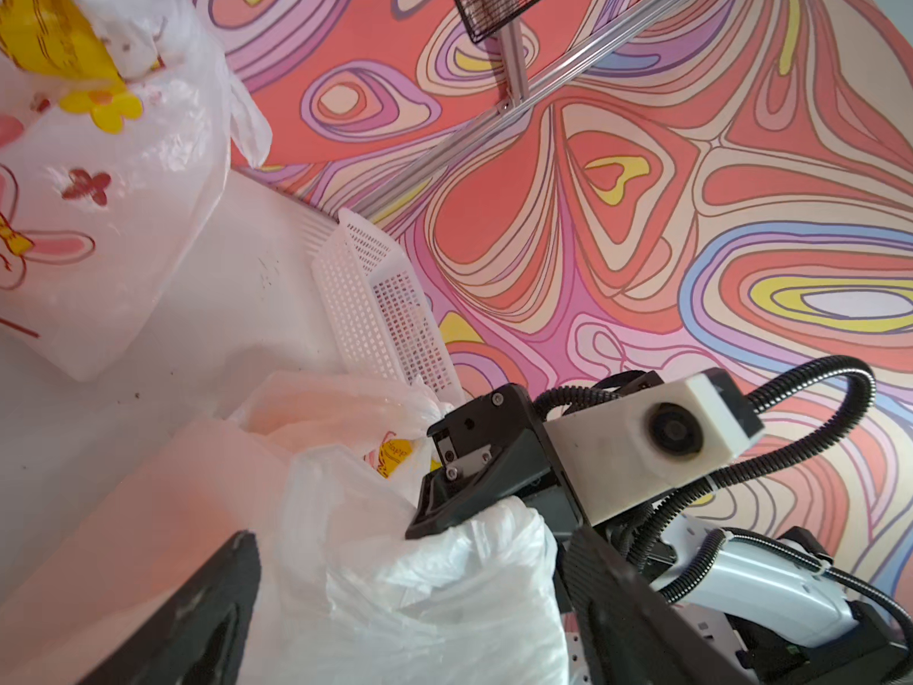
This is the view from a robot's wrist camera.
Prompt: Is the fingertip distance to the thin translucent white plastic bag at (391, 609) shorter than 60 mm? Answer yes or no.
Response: yes

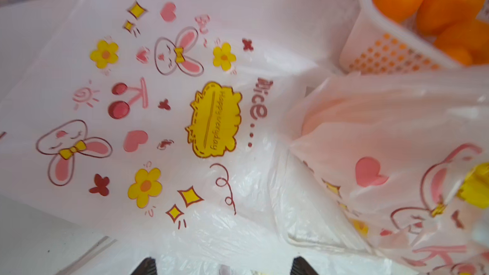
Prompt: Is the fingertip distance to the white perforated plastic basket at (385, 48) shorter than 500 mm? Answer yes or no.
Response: yes

